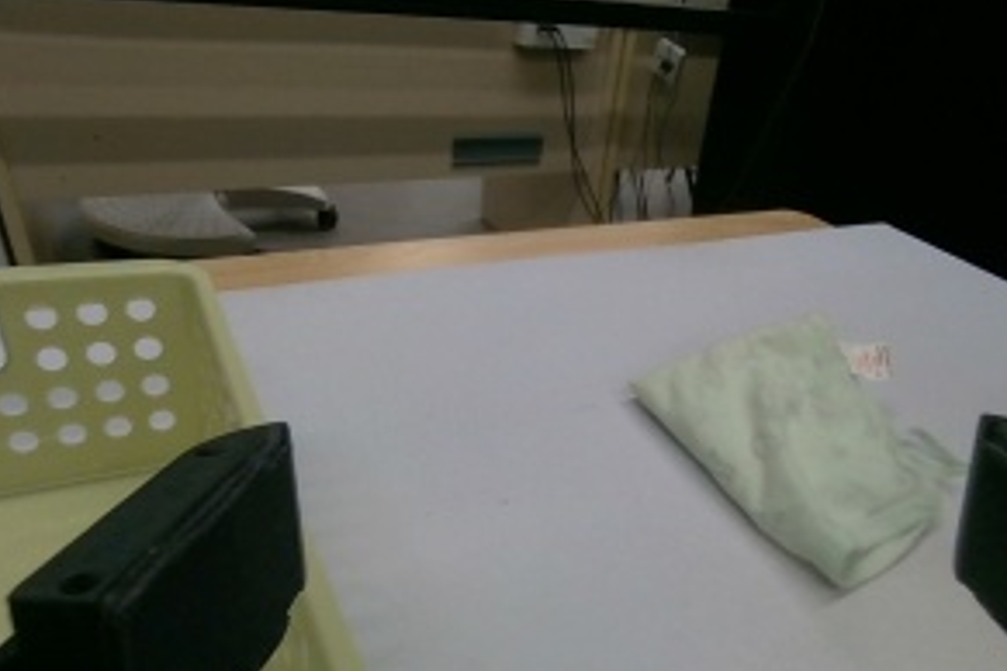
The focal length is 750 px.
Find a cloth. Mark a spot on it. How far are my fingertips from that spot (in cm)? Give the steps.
Where the fingertips would meet: at (615, 458), depth ~ 11.4 cm
Cloth: at (763, 402), depth ~ 35.2 cm
Forward = object depth - fingertip depth = 35.2 - 11.4 = 23.8 cm
Right of the fingertips ~ 9.0 cm
Down from the fingertips ~ -1.0 cm
Distance = sqrt(forward**2 + right**2 + down**2) = sqrt(23.8**2 + 9.0**2 + (-1.0)**2) = 25.5 cm
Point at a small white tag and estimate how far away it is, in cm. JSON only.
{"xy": [870, 354], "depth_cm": 45.7}
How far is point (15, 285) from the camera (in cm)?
24.4
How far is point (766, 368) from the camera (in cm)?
37.3
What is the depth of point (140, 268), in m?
0.26
